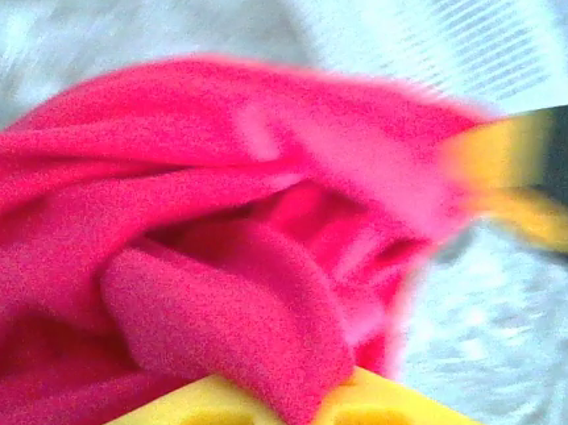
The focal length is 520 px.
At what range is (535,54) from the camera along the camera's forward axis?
0.517m

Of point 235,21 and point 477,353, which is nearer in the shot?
point 235,21

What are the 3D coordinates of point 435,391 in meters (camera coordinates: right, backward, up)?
(0.131, -0.450, -0.154)

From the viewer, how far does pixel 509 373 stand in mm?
517

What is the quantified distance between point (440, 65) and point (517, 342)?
1.000 ft

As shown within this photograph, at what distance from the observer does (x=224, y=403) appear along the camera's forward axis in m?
0.074

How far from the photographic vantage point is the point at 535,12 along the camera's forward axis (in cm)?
50.5

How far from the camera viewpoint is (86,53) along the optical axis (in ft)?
1.083

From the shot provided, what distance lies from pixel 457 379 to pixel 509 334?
0.099 m

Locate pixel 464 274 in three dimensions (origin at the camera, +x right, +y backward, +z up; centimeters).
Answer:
(17.7, -51.0, -6.1)

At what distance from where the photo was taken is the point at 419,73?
0.533 metres

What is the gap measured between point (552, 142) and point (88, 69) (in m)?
0.272

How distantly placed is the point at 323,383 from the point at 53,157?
94mm

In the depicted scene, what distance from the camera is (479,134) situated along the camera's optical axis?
22.1cm

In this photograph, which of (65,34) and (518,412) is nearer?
(65,34)

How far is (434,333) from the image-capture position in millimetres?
465

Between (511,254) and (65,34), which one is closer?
(65,34)

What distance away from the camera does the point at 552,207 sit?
0.202 metres

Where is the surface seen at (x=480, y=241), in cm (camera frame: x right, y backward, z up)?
(20.5, -53.8, -3.0)

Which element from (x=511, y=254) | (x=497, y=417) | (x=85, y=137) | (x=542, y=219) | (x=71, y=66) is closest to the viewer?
(x=85, y=137)

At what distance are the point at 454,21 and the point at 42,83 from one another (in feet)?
1.407

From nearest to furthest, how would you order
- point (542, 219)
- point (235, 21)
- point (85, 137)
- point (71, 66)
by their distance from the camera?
point (85, 137) < point (542, 219) < point (71, 66) < point (235, 21)

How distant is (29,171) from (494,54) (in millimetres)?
524
